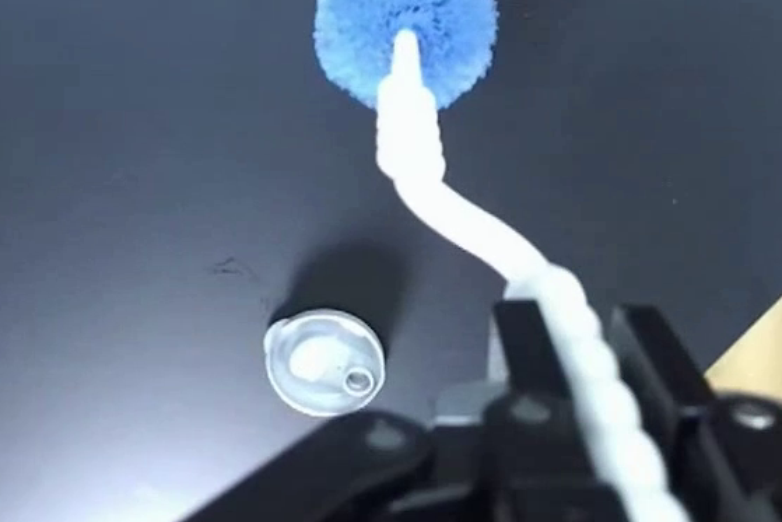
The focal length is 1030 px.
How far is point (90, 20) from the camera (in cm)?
65.2
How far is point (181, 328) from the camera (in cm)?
76.3
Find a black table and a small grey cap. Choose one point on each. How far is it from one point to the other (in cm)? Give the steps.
Black table: pixel (28, 129), depth: about 68.2 cm
Small grey cap: pixel (325, 361), depth: about 76.7 cm
Offset in the image plane: about 25.1 cm
Depth offset = 76.7 - 68.2 = 8.5 cm
Distance = sqrt(offset in the image plane^2 + depth offset^2) = sqrt(25.1^2 + 8.5^2) = 26.5 cm
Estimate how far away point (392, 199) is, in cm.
72.8
